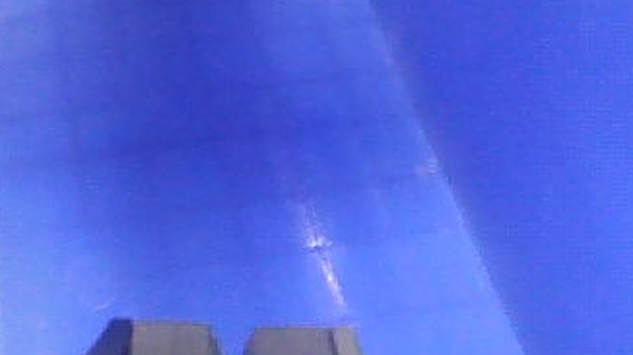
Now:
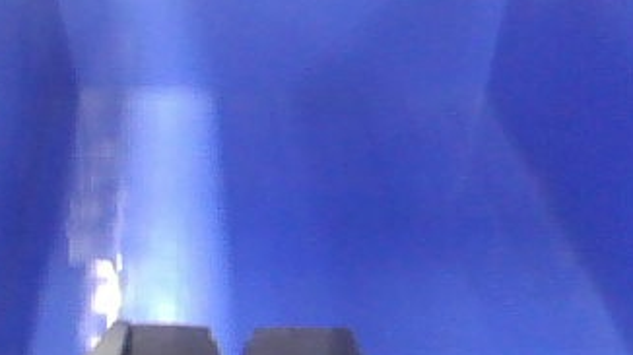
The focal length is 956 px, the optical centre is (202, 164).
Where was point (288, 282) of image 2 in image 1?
[79, 259]
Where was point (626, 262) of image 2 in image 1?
[507, 202]
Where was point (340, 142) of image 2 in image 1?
[141, 7]
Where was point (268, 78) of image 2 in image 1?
out of view
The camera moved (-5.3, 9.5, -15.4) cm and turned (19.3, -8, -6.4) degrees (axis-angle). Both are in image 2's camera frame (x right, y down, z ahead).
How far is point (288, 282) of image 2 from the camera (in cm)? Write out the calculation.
Match in image 1: (79, 259)
Lens distortion: small
Corrected for the turn = (79, 259) rotated by (-19.3, 8, 6.4) degrees = (179, 598)
Disparity in y = 598 − 282 = 316 px
Pixels from centre = 598 − 164 = 434 px
Depth = (focal length × move down − pixels from centre × move ahead) / disparity = (956 × 9.5 − 434 × (-15.4)) / 316 = (9082 − (-6683.6)) / 316 = 15765.6 / 316 = 49.9 cm
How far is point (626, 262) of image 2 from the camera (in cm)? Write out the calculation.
Match in image 1: (507, 202)
Lens distortion: small
Corrected for the turn = (507, 202) rotated by (-19.3, 8, 6.4) degrees = (669, 604)
Disparity in y = 604 − 262 = 342 px
Pixels from centre = 604 − 164 = 440 px
Depth = (focal length × move down − pixels from centre × move ahead) / disparity = (956 × 9.5 − 440 × (-15.4)) / 342 = (9082 − (-6776)) / 342 = 15858 / 342 = 46.4 cm
